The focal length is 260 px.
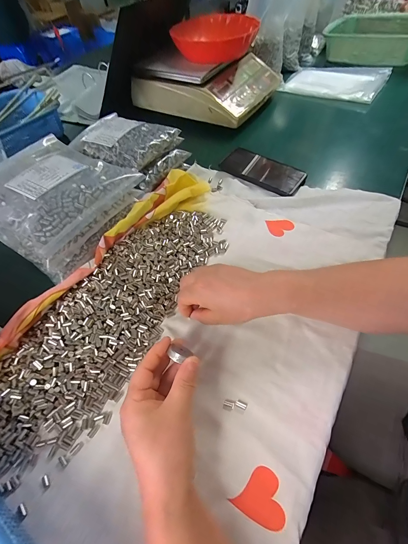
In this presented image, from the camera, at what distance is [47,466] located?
0.27 metres

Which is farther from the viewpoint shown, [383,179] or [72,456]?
[383,179]

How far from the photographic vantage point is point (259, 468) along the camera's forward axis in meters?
0.25

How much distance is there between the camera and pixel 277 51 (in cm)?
71.0

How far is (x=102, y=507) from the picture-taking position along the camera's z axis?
0.25 m

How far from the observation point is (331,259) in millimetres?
394

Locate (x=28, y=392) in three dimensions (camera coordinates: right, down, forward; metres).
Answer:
(-0.201, 0.137, 0.297)

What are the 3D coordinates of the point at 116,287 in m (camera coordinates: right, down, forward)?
(-0.122, 0.022, 0.365)

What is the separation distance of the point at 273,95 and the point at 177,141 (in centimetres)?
43.9

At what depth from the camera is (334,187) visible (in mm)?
487

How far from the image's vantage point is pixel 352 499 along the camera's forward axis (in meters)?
0.36

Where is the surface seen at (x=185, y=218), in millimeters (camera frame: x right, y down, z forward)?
(-33, -94, 456)

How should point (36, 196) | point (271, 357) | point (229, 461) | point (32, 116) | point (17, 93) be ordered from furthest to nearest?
point (17, 93) > point (32, 116) > point (36, 196) > point (271, 357) > point (229, 461)

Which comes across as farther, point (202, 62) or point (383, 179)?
point (202, 62)

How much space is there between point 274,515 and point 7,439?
11.02 inches

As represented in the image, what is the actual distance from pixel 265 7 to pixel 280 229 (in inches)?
29.72

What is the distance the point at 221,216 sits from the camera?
1.502ft

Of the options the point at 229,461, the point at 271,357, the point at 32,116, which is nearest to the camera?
the point at 229,461

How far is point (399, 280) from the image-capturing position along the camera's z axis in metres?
0.29

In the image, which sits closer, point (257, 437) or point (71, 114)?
point (257, 437)

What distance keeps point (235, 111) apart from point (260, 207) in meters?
0.31

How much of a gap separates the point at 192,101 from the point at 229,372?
613 mm

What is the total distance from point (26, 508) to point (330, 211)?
0.54 meters
